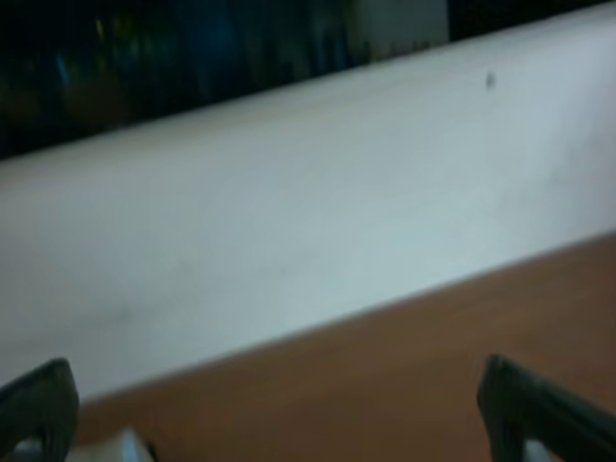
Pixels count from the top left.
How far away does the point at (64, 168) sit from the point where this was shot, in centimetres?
54 cm

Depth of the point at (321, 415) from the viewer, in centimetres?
55 cm

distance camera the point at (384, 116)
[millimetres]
630 mm

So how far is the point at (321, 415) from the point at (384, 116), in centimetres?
43 cm

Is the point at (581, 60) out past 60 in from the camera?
no

